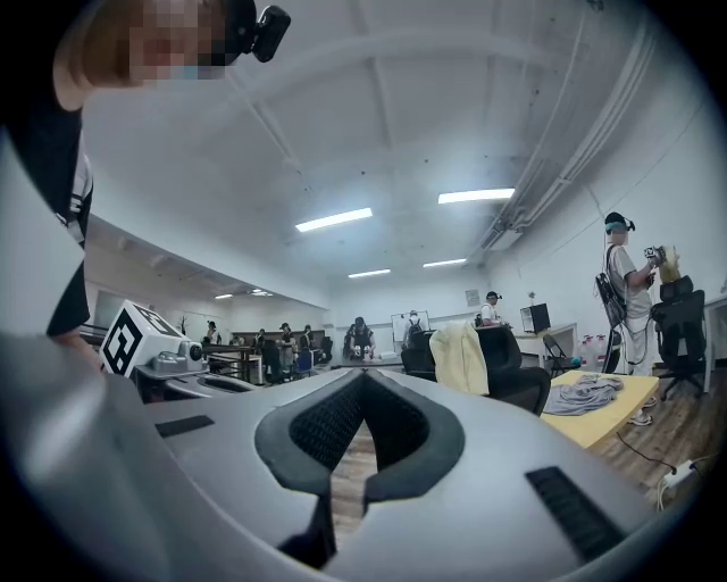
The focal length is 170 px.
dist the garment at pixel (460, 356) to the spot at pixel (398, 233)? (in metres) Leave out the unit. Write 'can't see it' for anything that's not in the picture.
4.12
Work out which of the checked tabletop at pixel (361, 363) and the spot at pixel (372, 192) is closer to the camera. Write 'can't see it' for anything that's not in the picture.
can't see it
